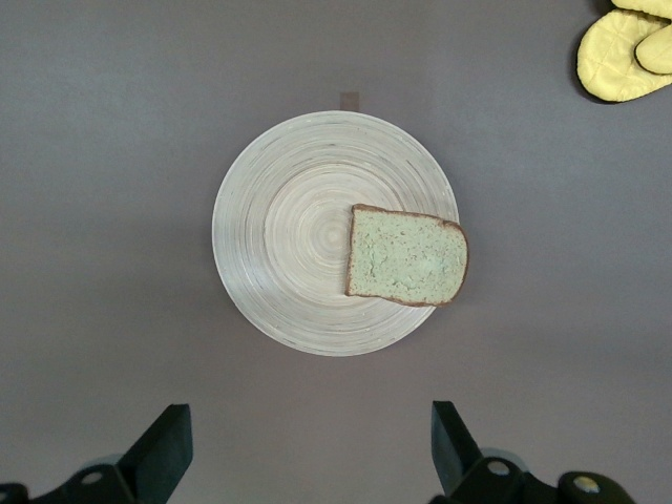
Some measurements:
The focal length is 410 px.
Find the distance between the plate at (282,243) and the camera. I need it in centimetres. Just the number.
53
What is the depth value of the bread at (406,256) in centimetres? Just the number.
48
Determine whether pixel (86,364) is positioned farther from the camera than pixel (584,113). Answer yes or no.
Yes.
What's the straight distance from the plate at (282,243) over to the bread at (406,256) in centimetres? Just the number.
16
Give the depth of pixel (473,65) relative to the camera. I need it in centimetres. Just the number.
48
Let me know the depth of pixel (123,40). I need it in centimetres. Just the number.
50
